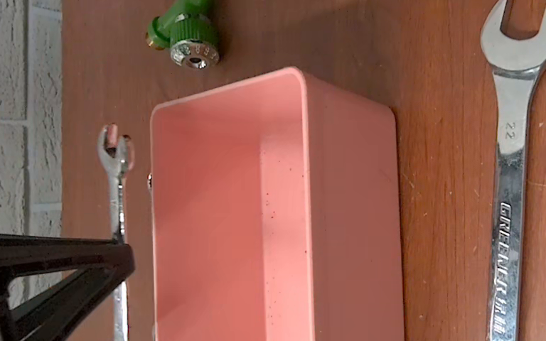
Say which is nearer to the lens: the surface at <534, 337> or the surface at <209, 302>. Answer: the surface at <534, 337>
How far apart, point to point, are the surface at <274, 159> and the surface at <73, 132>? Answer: 41.1cm
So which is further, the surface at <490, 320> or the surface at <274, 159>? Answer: the surface at <274, 159>
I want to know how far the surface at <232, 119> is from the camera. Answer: 35.8cm
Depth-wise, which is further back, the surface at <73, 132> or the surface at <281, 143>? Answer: the surface at <73, 132>
